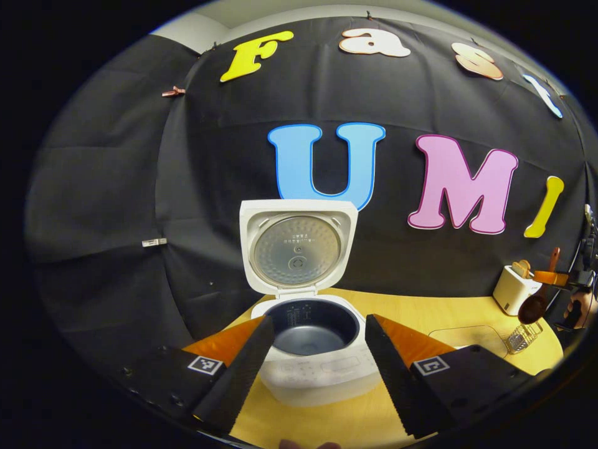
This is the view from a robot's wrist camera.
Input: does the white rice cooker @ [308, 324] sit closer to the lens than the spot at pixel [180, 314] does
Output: Yes.
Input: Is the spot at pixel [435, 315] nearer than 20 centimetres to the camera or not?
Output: No.
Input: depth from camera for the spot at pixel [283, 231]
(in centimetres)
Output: 39.0 centimetres.
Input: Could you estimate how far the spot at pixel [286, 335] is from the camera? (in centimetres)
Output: 41.6 centimetres.
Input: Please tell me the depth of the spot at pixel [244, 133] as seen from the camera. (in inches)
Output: 22.2 inches.
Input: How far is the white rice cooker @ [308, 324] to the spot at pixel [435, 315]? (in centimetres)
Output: 39.5 centimetres.
